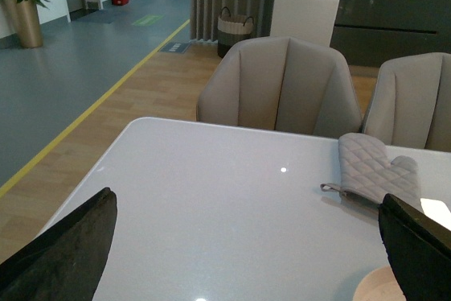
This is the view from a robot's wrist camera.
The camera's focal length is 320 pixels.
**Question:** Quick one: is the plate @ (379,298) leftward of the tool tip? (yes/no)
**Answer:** No

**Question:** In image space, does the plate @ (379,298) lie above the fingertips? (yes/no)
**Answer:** No

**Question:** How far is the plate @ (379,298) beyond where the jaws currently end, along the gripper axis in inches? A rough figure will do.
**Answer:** 7 inches

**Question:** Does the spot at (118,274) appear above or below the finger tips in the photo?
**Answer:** Below

